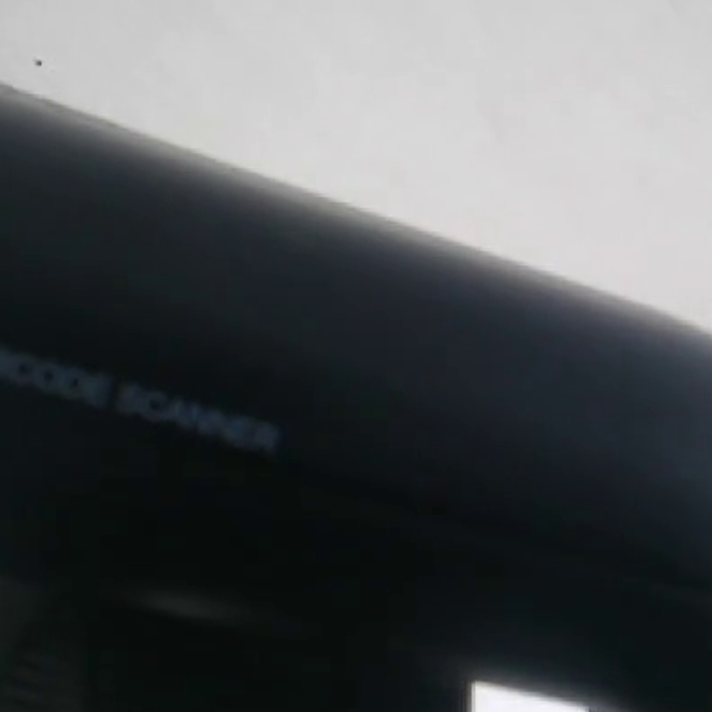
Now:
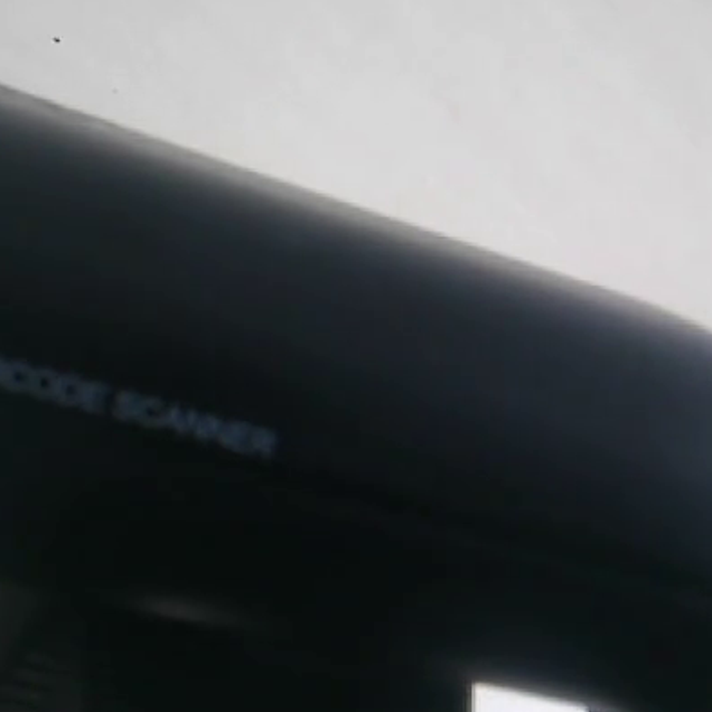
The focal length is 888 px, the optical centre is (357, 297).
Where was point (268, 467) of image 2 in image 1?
moved
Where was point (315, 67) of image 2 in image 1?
[333, 95]
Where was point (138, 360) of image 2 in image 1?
moved
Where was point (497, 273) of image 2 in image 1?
moved
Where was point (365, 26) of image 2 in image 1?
[389, 44]
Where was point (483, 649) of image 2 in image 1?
on the gripper
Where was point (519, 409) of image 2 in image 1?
moved
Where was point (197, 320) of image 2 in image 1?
moved
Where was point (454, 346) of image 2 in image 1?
moved
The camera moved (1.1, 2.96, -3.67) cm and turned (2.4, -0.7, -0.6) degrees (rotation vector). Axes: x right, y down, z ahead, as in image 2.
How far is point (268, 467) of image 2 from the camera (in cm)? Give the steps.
Same point in image 1: it moved, so can't triangulate
Depth ≈ 6.2 cm
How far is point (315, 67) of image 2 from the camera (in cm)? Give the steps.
Same point in image 1: (333, 95)
Lens distortion: small
Corrected for the turn = (333, 95) rotated by (-2.4, 0.7, 0.6) degrees = (346, 134)
Shift in y = 134 − 67 = 67 px
Pixels from centre = 134 − 297 = -163 px
Depth = (focal length × move down − pixels from centre × move ahead) / shift = (888 × 2.96 − (-163) × (-3.67)) / 67 = (2628.48 − 598.21) / 67 = 2030.27 / 67 = 30.3 cm
